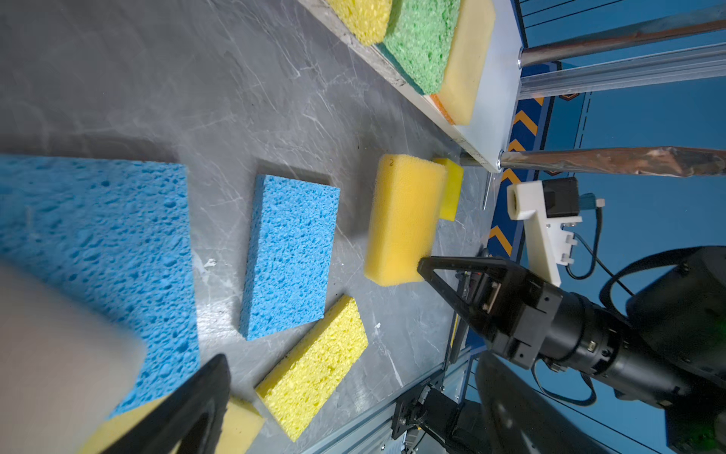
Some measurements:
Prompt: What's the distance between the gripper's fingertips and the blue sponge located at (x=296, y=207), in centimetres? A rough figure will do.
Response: About 14 cm.

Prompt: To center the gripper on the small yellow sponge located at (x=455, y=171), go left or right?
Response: Right, that's it.

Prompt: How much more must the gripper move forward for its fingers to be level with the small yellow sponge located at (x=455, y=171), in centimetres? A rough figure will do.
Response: About 33 cm along the axis.

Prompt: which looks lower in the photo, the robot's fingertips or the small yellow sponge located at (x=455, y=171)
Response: In the photo, the robot's fingertips appear lower than the small yellow sponge located at (x=455, y=171).

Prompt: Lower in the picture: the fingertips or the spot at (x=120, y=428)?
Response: The spot at (x=120, y=428) is lower in the picture.

